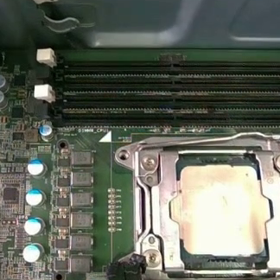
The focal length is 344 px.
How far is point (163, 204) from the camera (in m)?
0.17
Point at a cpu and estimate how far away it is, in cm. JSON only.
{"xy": [220, 208], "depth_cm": 16.7}
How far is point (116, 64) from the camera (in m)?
0.19
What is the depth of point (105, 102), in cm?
18.7
